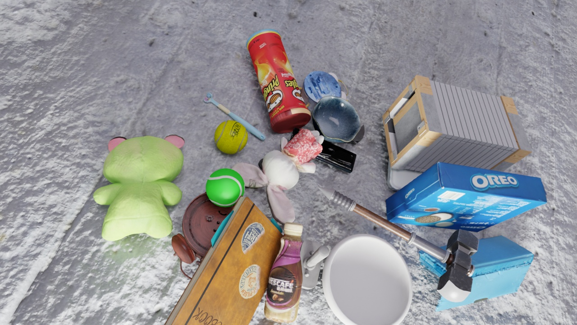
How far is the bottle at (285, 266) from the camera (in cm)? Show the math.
Edge pixels: (293, 222), (278, 321)
Real size parallel to the image plane ≈ 17.5 cm
Apparent size = √((293 − 278)² + (321 − 222)²) = 100 px
Focal length ≈ 410 px
Distance from the camera = focal length × real size / apparent size = 410 × 17.5 / 100 = 71.8 cm
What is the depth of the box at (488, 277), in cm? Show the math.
Edge pixels: (436, 275), (532, 253)
Real size parallel to the image plane ≈ 20.9 cm
Apparent size = √((532 − 436)² + (275 − 253)²) = 98 px
Distance from the camera = focal length × real size / apparent size = 410 × 20.9 / 98 = 87.4 cm
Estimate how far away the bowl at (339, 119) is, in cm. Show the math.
Edge pixels: (312, 119), (359, 119)
Real size parallel to the image plane ≈ 10.2 cm
Apparent size = 359 − 312 = 47 px
Distance from the camera = focal length × real size / apparent size = 410 × 10.2 / 47 = 89.0 cm
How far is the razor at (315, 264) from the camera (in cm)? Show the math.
Edge pixels: (317, 243), (305, 289)
Real size parallel to the image plane ≈ 8.6 cm
Apparent size = √((317 − 305)² + (289 − 243)²) = 48 px
Distance from the camera = focal length × real size / apparent size = 410 × 8.6 / 48 = 73.5 cm
